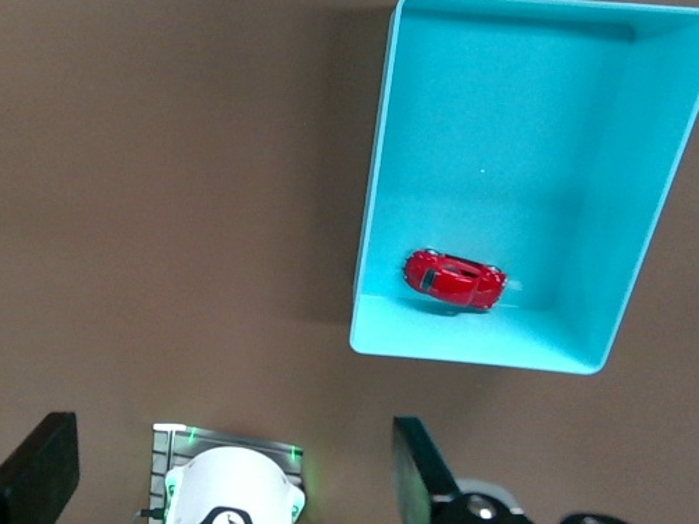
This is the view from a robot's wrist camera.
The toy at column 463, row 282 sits 43 cm from the gripper's fingertips.
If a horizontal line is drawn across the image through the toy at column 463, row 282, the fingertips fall below it.
